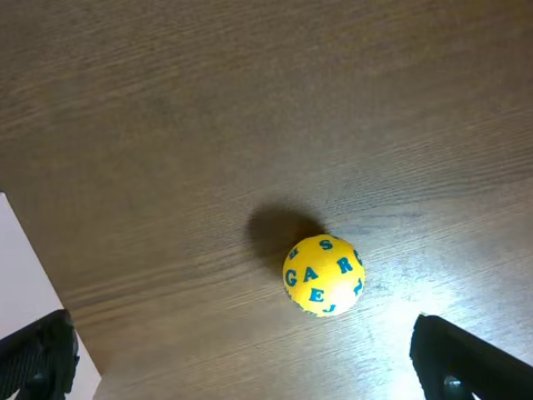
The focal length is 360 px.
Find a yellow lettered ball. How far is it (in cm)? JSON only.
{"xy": [324, 271], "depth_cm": 26.6}
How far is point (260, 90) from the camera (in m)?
0.299
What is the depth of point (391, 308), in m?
0.344
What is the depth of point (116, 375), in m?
0.325
